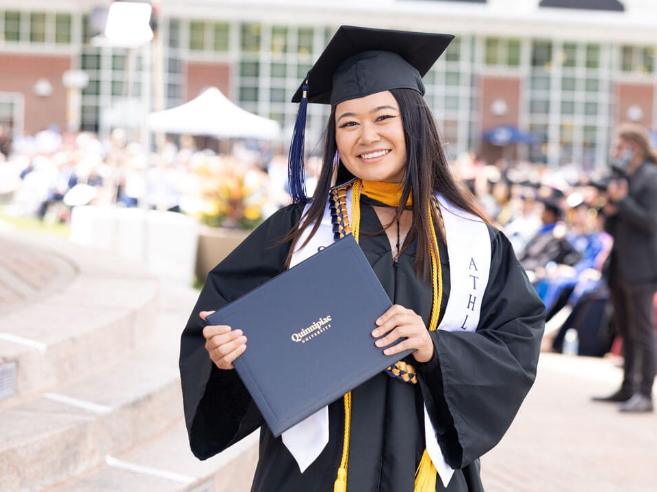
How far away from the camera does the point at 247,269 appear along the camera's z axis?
2.31 metres

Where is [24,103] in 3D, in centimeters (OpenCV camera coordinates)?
(-1211, -569, 3678)

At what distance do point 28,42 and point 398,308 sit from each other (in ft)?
123

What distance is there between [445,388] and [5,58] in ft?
123

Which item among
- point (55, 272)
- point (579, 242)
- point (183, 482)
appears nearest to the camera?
point (183, 482)

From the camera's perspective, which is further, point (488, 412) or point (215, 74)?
point (215, 74)

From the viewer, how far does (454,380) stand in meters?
2.13

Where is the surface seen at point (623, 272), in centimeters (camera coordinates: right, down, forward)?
(212, 19, 667)

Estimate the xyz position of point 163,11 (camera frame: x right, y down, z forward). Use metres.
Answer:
(-6.18, -8.80, 34.66)

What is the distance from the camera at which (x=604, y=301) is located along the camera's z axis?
9.87 meters

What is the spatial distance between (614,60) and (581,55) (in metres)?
1.52

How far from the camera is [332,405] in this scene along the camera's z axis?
2.22m

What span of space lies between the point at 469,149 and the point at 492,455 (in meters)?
33.8

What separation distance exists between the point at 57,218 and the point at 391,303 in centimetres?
1674

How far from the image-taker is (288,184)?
2513mm

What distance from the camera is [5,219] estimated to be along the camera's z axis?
1551 cm

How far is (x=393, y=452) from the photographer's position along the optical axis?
2146 mm

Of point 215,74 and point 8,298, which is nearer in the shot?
point 8,298

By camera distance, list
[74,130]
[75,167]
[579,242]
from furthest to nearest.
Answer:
[74,130], [75,167], [579,242]

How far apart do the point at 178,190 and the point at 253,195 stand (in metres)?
5.44

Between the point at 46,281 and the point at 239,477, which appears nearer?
the point at 239,477

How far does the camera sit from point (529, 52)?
38589 mm

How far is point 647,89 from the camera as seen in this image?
3924 centimetres
